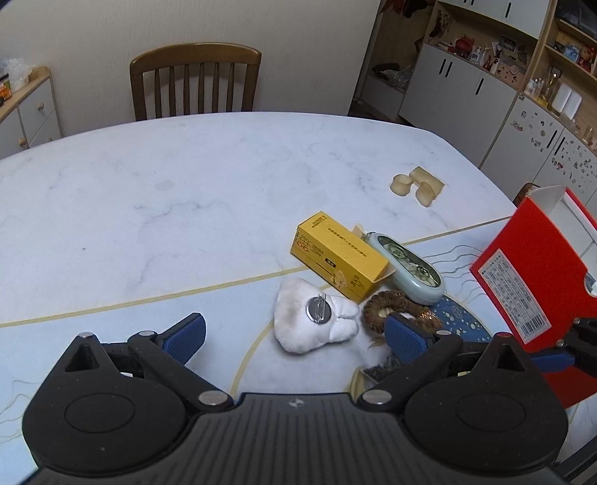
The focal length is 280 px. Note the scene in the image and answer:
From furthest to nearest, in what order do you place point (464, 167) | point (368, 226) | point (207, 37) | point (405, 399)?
1. point (207, 37)
2. point (464, 167)
3. point (368, 226)
4. point (405, 399)

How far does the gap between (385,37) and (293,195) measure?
301.9 centimetres

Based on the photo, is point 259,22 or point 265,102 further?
point 265,102

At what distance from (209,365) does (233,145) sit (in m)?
0.270

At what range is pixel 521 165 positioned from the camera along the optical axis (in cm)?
140.0

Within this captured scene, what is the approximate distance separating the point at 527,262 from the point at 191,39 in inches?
42.89

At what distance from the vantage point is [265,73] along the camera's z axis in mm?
955

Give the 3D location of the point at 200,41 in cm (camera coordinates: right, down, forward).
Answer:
(-33.8, -73.6, 74.9)

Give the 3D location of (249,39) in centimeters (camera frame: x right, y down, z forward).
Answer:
(-17.4, -77.6, 81.5)

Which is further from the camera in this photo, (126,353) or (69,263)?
(69,263)

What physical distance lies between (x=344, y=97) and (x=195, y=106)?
27.44 inches

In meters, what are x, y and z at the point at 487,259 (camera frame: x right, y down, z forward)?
(0.199, 0.011, 0.242)

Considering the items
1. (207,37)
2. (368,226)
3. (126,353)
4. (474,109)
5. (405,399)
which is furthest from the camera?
(474,109)

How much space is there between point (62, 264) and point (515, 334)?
0.441 meters

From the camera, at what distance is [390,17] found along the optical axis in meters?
2.017

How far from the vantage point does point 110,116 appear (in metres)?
0.798

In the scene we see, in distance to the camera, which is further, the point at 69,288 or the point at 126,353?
the point at 69,288

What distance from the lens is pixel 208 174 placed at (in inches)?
11.32

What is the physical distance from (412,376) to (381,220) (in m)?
0.238

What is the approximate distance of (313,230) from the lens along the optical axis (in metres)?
0.212

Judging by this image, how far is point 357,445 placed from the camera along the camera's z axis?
42 millimetres

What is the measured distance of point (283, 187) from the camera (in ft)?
0.963

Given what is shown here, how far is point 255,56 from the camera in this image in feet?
2.588
